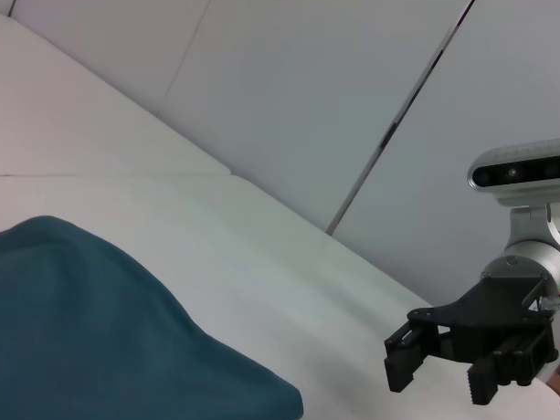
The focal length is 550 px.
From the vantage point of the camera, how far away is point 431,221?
33.18 inches

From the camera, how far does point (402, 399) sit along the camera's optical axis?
516 mm

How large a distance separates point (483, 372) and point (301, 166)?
607 mm

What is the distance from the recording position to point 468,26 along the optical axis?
788mm

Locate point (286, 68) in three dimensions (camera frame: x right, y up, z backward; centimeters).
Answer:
(1.0, 22.5, -89.0)

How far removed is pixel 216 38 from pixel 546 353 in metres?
0.74

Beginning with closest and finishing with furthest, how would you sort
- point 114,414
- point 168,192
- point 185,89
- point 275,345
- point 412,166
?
point 114,414 → point 275,345 → point 168,192 → point 412,166 → point 185,89

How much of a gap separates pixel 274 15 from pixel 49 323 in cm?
66.2

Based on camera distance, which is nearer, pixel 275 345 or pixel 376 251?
pixel 275 345

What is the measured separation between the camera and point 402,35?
2.675ft

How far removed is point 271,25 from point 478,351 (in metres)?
0.66

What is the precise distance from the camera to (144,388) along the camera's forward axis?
354 mm

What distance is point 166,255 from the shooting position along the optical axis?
53.0 cm

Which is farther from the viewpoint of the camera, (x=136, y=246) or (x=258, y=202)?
(x=258, y=202)

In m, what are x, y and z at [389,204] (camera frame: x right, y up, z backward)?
(0.169, 0.009, -0.862)

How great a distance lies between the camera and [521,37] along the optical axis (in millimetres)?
768

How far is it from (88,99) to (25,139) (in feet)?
0.92

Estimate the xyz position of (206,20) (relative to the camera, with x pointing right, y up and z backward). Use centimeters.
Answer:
(-12.1, 31.5, -93.2)

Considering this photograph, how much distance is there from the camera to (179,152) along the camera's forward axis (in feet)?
2.86

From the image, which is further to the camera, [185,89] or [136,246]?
[185,89]

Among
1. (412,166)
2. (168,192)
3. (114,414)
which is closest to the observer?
(114,414)

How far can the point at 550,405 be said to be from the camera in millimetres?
703

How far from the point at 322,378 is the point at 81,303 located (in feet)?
0.69
